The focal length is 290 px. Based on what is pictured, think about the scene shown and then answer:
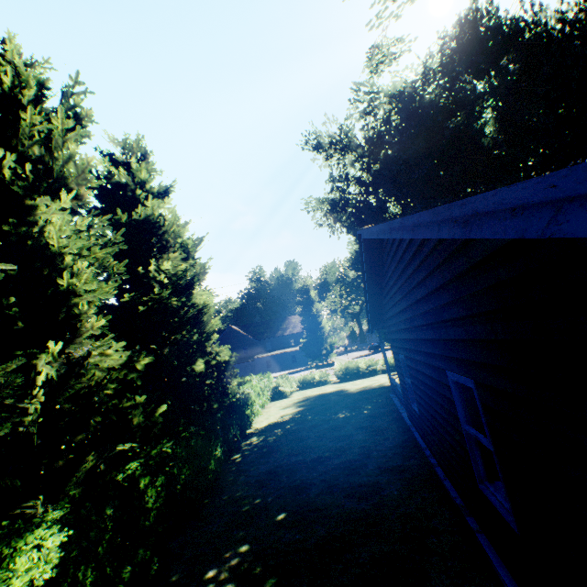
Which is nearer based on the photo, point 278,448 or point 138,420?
point 138,420

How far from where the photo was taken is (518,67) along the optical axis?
17.2 metres

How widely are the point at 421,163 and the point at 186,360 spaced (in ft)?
61.1

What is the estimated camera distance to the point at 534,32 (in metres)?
15.1

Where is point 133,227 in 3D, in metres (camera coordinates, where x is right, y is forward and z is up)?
(-6.07, 11.12, 2.52)

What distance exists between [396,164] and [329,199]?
5.68m

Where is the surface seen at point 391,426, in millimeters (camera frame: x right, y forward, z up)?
(3635, 10922, -4932)

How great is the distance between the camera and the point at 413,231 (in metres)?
2.53

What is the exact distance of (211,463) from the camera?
857cm

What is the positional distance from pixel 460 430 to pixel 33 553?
5.59 m

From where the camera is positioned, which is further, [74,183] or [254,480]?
[254,480]

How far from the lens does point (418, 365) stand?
645cm

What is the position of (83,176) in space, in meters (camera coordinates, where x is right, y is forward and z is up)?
(-5.10, 7.11, 2.83)

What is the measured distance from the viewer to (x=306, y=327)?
53.3m

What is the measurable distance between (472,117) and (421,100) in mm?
3430

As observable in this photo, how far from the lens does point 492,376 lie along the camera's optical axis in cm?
288

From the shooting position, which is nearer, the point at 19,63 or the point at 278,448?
the point at 19,63

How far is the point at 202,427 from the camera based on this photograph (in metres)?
8.91

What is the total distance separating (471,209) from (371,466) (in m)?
8.42

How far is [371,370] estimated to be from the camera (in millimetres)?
25531

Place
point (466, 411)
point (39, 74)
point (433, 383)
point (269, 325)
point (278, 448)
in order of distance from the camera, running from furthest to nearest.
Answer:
point (269, 325)
point (278, 448)
point (39, 74)
point (433, 383)
point (466, 411)

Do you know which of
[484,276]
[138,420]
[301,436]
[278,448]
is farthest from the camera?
[301,436]

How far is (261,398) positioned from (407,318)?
14982 mm
